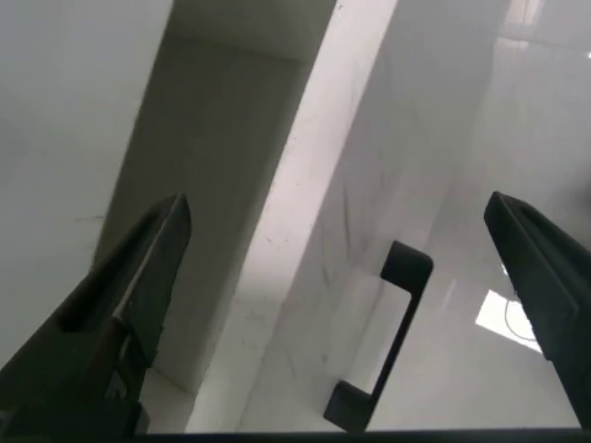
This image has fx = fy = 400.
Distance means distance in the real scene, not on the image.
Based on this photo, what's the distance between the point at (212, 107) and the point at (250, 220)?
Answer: About 106 millimetres
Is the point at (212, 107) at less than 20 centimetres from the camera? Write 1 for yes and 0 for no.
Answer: 0
